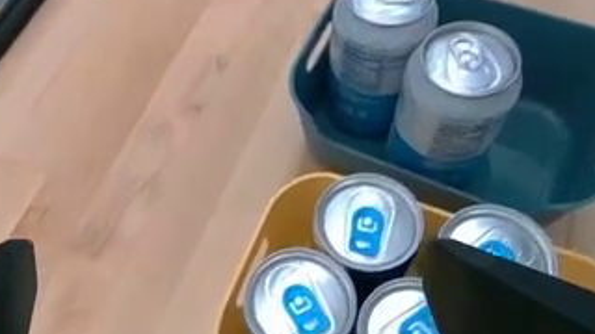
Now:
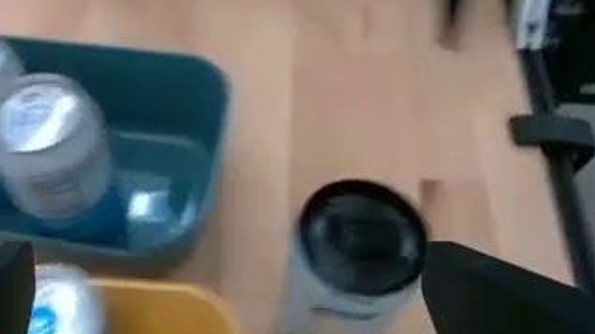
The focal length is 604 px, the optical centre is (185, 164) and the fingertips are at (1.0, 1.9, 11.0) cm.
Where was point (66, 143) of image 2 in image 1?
[498, 95]
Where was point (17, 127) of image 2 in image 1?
[446, 68]
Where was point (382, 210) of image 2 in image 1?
out of view
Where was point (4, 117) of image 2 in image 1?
[431, 56]
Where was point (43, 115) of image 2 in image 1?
[475, 64]
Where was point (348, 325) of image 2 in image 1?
out of view
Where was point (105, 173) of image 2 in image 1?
[497, 128]
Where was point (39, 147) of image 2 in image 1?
[471, 93]
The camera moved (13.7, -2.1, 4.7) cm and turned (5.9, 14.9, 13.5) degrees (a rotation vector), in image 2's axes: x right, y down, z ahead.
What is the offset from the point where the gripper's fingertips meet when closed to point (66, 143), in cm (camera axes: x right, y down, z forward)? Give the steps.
Same point in image 1: (498, 95)
Lens distortion: small
Without the rotation = (498, 95) rotated by (-5.9, -14.9, -13.5) degrees = (303, 114)
Parallax in x = 303 - 66 = 237 px
Pixels from centre = 303 - 185 = 118 px
Depth = (focal length × move right - pixels from centre × move ahead) / parallax = (604 × 13.7 - 118 × 4.7) / 237 = (8274.8 - 554.6) / 237 = 7720.2 / 237 = 32.6 cm
Right of the camera = (x - centre x) × depth / focal length = (66 - 185) × 32.6 / 604 = -6.4 cm
Down from the camera = (y - centre y) × depth / focal length = (143 - 164) × 32.6 / 604 = -1.1 cm
Offset = (right, down, depth) - fingertips = (-6.4, -1.1, 32.6) - (1.0, 1.9, 11.0) = (-7.4, -3.0, 21.6) cm
Is that point where the fingertips would close? no
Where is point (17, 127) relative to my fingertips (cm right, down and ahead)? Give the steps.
Same point in image 1: (446, 68)
Lens distortion: small
Without the rotation = (446, 68) rotated by (-5.9, -14.9, -13.5) degrees = (254, 99)
Parallax in x = 254 - 17 = 237 px
Pixels from centre = 254 - 185 = 69 px
Depth = (focal length × move right - pixels from centre × move ahead) / parallax = (604 × 13.7 - 69 × 4.7) / 237 = (8274.8 - 324.3) / 237 = 7950.5 / 237 = 33.5 cm
Right of the camera = (x - centre x) × depth / focal length = (17 - 185) × 33.5 / 604 = -9.3 cm
Down from the camera = (y - centre y) × depth / focal length = (127 - 164) × 33.5 / 604 = -2.1 cm
Offset = (right, down, depth) - fingertips = (-9.3, -2.1, 33.5) - (1.0, 1.9, 11.0) = (-10.3, -4.0, 22.5) cm
Is that point where the fingertips would close? no
